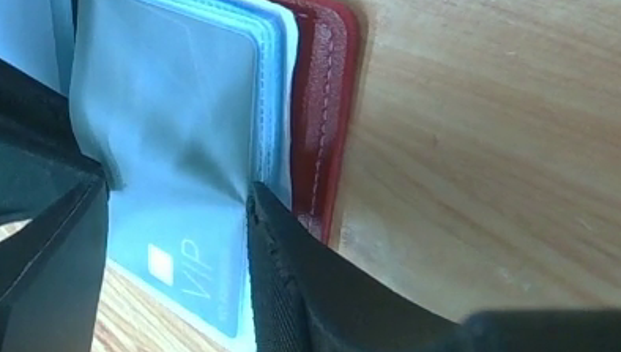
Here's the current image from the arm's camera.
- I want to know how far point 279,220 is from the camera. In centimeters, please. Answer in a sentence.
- Looking through the camera, point 279,220 is about 11.6 centimeters away.
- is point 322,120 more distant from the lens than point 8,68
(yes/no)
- No.
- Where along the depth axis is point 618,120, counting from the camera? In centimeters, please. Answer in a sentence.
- The depth of point 618,120 is 10.1 centimeters.
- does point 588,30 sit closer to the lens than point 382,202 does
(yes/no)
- Yes.
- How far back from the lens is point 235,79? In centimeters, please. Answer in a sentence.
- Point 235,79 sits 13.6 centimeters from the camera.
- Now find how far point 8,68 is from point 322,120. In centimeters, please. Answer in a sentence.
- Measured in 3D, the distance from point 322,120 to point 8,68 is 8.7 centimeters.
